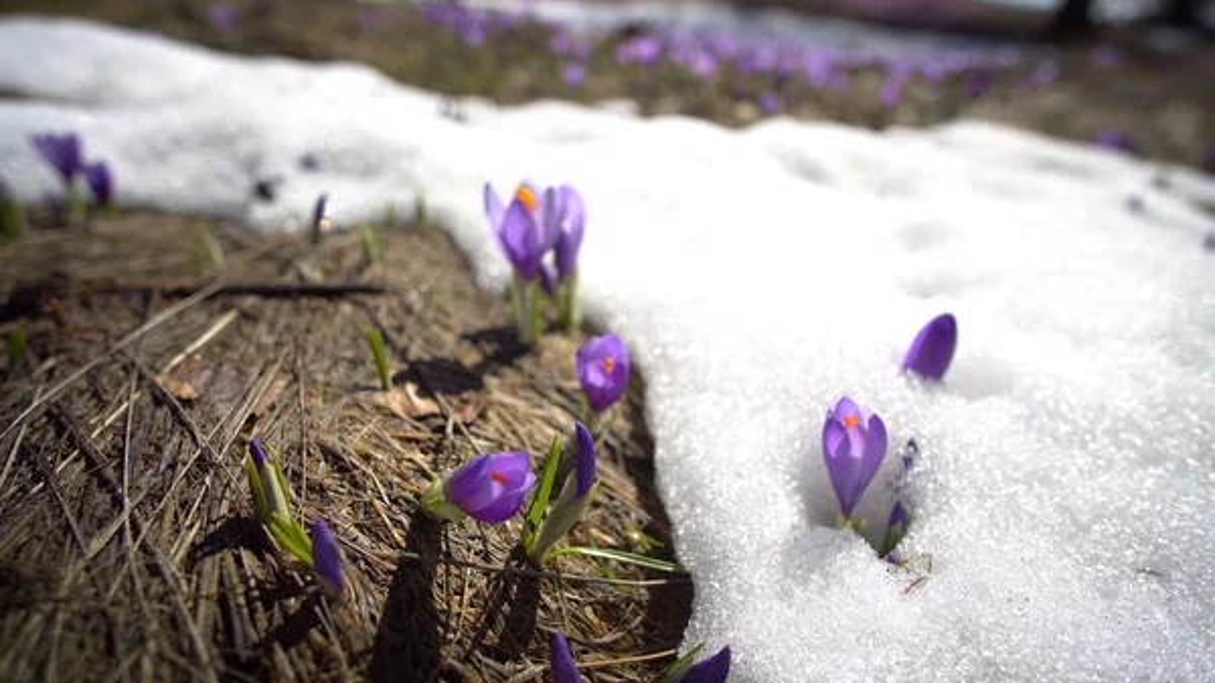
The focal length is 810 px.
- the crocus clump @ x=535, y=244 real-world length: 80 mm
- the purple crocus flower @ x=851, y=450 real-world length: 49 mm
- depth order the crocus clump @ x=535, y=244 vs the purple crocus flower @ x=851, y=450 - farther: the crocus clump
- the green leaf @ x=620, y=558 physical width: 4 mm
- true width of the purple crocus flower @ x=851, y=450: 26 mm
